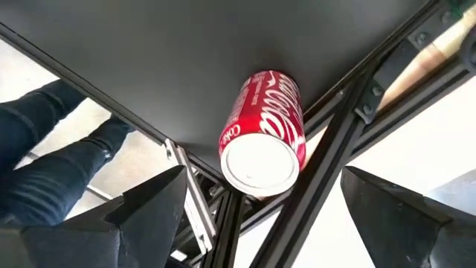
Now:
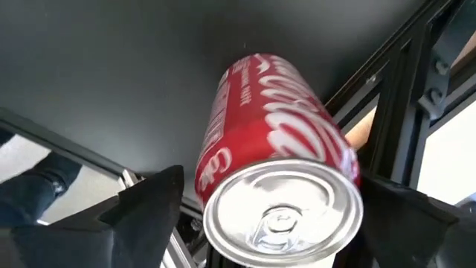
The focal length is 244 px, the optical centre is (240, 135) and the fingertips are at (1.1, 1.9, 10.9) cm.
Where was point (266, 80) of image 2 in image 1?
[269, 93]
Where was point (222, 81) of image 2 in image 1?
[244, 85]
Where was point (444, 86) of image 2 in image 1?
[374, 103]
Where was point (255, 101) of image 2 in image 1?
[259, 104]
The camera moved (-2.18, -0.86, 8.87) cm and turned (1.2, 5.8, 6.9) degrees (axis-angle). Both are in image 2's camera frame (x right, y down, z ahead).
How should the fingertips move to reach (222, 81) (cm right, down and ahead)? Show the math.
In image 1: (244, 85)
Lens distortion: small
Corrected for the turn = (244, 85) rotated by (-1.2, -5.8, -6.9) degrees = (214, 91)
Disparity in y = 91 − 81 = 10 px
Pixels from centre = 91 − 135 = -44 px
Depth = (focal length × move down − pixels from centre × move ahead) / disparity = (244 × (-0.86) − (-44) × 8.87) / 10 = (-209.84 − (-390.28)) / 10 = 180.44 / 10 = 18.0 cm
Right of the camera = (x − centre x) × depth / focal length = (222 − 240) × 18.0 / 244 = -1.3 cm
Down from the camera = (y − centre y) × depth / focal length = (81 − 135) × 18.0 / 244 = -4.0 cm
Offset = (right, down, depth) − fingertips = (-1.3, -4.0, 18.0) − (1.1, 1.9, 10.9) = (-2.4, -5.9, 7.1) cm
Between the fingers? no
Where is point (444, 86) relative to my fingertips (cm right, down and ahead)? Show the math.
In image 1: (374, 103)
Lens distortion: small
Corrected for the turn = (374, 103) rotated by (-1.2, -5.8, -6.9) degrees = (339, 96)
Disparity in x = 339 − 444 = -105 px
Pixels from centre = 339 − 240 = 99 px
Depth = (focal length × move right − pixels from centre × move ahead) / disparity = (244 × (-2.18) − 99 × 8.87) / (-105) = (-531.92 − 878.13) / (-105) = -1410.05 / (-105) = 13.4 cm
Right of the camera ≈ 11.4 cm
Down from the camera ≈ -2.7 cm
Offset = (right, down, depth) − fingertips = (11.4, -2.7, 13.4) − (1.1, 1.9, 10.9) = (10.3, -4.6, 2.5) cm
Between the fingers? no
